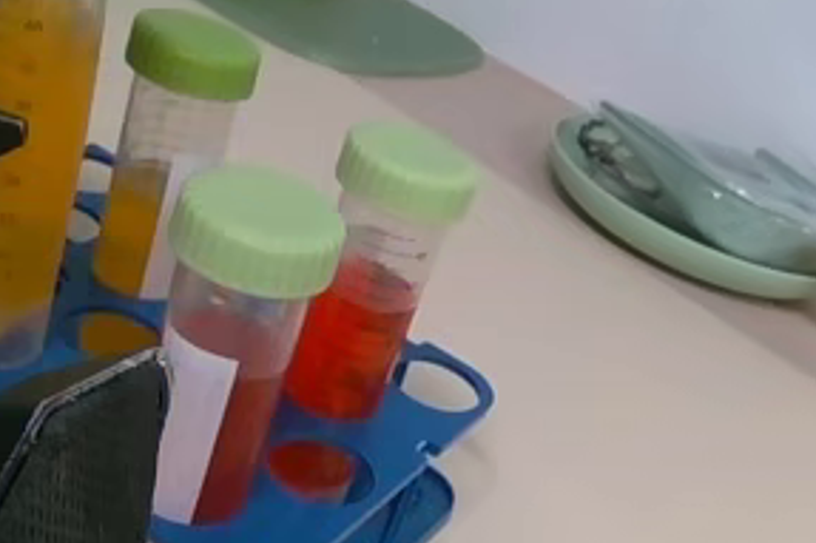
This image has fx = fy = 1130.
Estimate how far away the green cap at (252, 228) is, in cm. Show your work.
Real span: about 3.2 cm
Edge pixels: (176, 203), (335, 256)
Span in pixels = sqrt((335 - 176)^2 + (256 - 203)^2) = 168 px
Depth = focal length * real span / span in pixels = 1130 * 3.2 / 168 = 21.5 cm
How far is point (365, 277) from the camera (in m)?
0.284
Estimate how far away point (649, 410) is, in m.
0.464
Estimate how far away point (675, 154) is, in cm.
59.2
